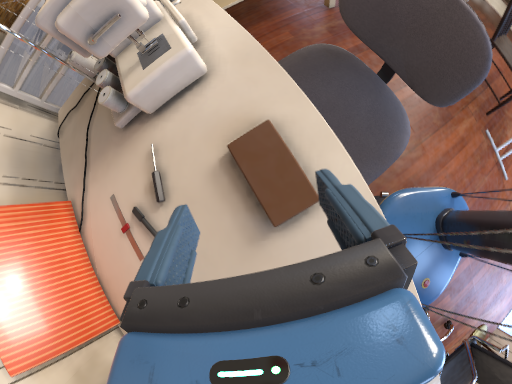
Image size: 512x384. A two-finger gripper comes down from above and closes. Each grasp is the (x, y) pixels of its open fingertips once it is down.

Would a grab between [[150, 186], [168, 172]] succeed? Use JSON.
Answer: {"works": true}

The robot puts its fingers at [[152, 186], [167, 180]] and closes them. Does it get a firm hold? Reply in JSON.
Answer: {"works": true}

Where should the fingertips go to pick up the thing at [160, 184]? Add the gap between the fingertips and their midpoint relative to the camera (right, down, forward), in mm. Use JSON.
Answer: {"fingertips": [[150, 176], [165, 170]], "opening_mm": 36, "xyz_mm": [-174, -33, 347]}

